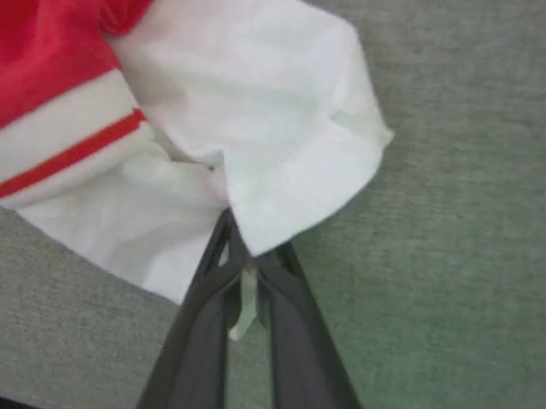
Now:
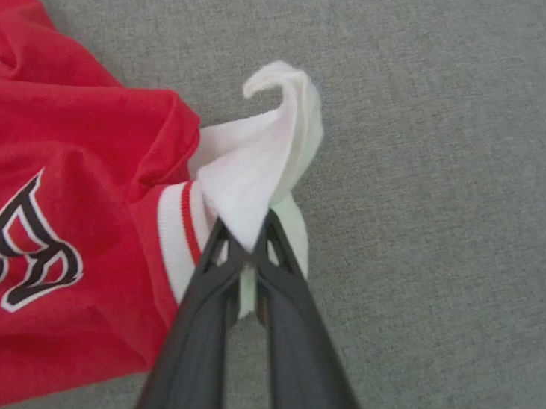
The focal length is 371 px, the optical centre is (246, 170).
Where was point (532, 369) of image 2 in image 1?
out of view
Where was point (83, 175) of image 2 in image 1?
moved
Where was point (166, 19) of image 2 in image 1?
out of view
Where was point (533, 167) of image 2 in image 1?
out of view
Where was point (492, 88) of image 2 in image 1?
out of view
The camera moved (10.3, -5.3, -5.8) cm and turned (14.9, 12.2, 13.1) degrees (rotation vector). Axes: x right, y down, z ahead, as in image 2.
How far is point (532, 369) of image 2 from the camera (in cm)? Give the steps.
In image 1: out of view, so can't triangulate
Depth by eye: about 16.1 cm
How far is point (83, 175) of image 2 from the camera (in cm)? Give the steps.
In image 1: it moved, so can't triangulate
Depth by eye: about 13.6 cm
